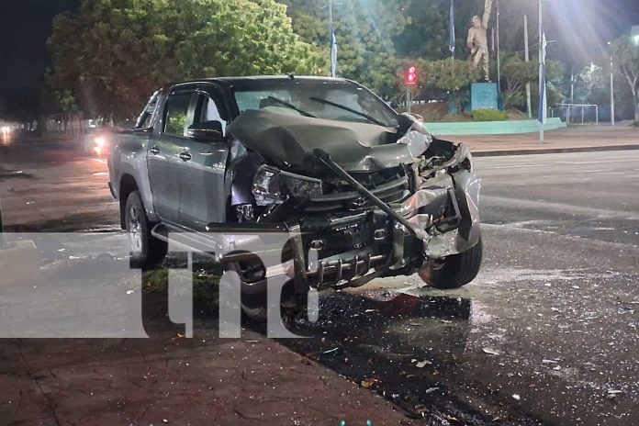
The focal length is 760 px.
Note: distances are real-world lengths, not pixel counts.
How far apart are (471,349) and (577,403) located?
41.6 inches

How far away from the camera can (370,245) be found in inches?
222

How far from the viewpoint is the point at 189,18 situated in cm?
3188

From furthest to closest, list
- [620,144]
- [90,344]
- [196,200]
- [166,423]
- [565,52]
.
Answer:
1. [565,52]
2. [620,144]
3. [196,200]
4. [90,344]
5. [166,423]

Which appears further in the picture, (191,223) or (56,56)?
(56,56)

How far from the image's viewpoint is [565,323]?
18.7 ft

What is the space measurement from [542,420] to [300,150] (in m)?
2.54

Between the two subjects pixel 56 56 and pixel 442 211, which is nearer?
pixel 442 211

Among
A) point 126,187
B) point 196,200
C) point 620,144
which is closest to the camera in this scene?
point 196,200

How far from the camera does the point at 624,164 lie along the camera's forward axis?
19.6m

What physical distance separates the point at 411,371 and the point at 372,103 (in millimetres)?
3195

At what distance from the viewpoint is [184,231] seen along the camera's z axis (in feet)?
22.8

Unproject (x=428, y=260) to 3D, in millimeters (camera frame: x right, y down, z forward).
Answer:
(849, 369, 5957)

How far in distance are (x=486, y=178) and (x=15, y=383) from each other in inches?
545

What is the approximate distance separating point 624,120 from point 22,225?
58648 millimetres

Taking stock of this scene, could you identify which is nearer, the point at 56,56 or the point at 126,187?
the point at 126,187

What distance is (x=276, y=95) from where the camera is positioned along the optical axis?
273 inches

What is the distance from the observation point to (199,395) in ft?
14.7

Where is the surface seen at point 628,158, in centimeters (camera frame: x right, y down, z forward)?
(900, -159, 2225)

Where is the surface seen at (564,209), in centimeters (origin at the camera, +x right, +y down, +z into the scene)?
(370, -5, 1156)

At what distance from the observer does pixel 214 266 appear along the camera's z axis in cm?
830

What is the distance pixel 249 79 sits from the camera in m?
7.05

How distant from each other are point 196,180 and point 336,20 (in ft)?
124
